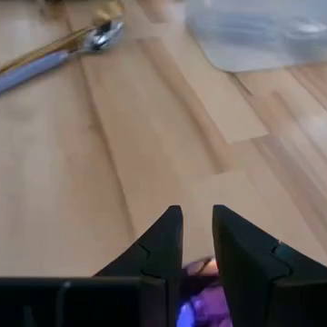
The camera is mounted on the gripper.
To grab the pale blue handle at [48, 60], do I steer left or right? left
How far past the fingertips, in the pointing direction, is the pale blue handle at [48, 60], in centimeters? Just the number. 20.6
